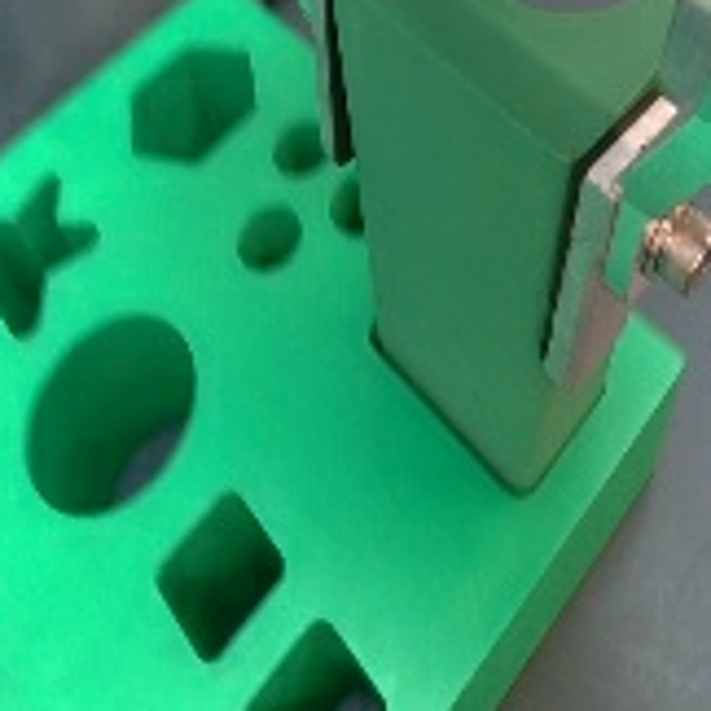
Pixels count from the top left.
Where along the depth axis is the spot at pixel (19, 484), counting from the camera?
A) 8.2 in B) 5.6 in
A) 8.2 in
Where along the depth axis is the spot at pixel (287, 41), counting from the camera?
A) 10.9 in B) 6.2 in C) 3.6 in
A) 10.9 in
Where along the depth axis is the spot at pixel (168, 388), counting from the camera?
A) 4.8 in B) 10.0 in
B) 10.0 in
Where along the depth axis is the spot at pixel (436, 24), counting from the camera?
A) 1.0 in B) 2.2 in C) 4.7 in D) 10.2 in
C) 4.7 in
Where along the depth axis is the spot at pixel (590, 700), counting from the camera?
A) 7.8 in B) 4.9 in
A) 7.8 in
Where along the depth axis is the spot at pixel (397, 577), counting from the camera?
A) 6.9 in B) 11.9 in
A) 6.9 in
